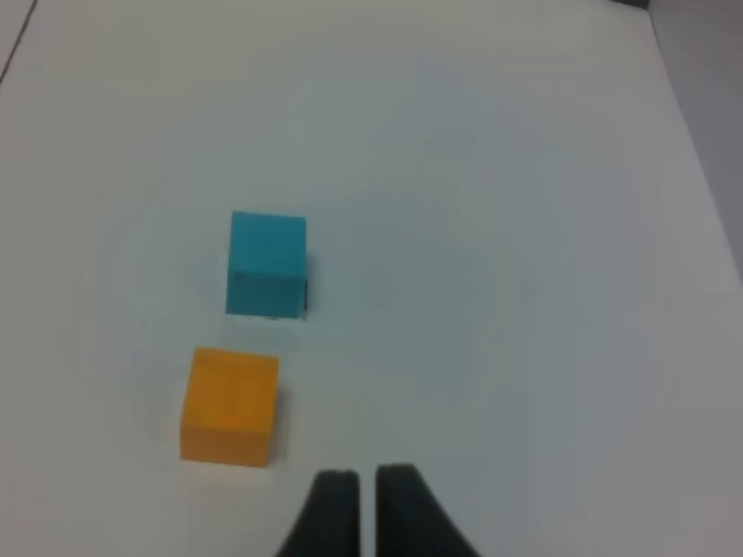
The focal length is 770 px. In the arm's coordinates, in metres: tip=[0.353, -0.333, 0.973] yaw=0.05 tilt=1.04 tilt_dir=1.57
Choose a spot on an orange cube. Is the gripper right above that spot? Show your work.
Orange cube: pixel (226, 421)
Where the gripper would land: below the picture
Error right in the picture ≈ -0.033 m
Error up in the picture ≈ 0.123 m
Picture right, in the arm's axes = (cos(yaw), sin(yaw)) = (cos(0.05), sin(0.05)) = (0.999, 0.050)
Picture up, in the arm's axes = (-sin(yaw), cos(yaw)) = (-0.050, 0.999)
Move = error right × picture right + error up × picture up = -0.033 × (0.999, 0.050) + 0.123 × (-0.050, 0.999) = (-0.039, 0.121) m
New position = tip + move = (0.353, -0.333) + (-0.039, 0.121) = (0.314, -0.212) m
Length of the move = √((-0.039)² + 0.121²) = 0.127 m
Lined up (within 0.02 m)? 0.127 ≥ 0.02, so no
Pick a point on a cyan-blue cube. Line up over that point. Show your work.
Cyan-blue cube: pixel (268, 251)
Where the gripper would land: below the picture
Error right in the picture ≈ -0.018 m
Error up in the picture ≈ 0.220 m
Picture right, in the arm's axes = (cos(yaw), sin(yaw)) = (cos(0.05), sin(0.05)) = (0.999, 0.050)
Picture up, in the arm's axes = (-sin(yaw), cos(yaw)) = (-0.050, 0.999)
Move = error right × picture right + error up × picture up = -0.018 × (0.999, 0.050) + 0.220 × (-0.050, 0.999) = (-0.029, 0.219) m
New position = tip + move = (0.353, -0.333) + (-0.029, 0.219) = (0.324, -0.114) m
Length of the move = √((-0.029)² + 0.219²) = 0.221 m
Lined up before the move (within 0.02 m)? 0.221 ≥ 0.02, so no
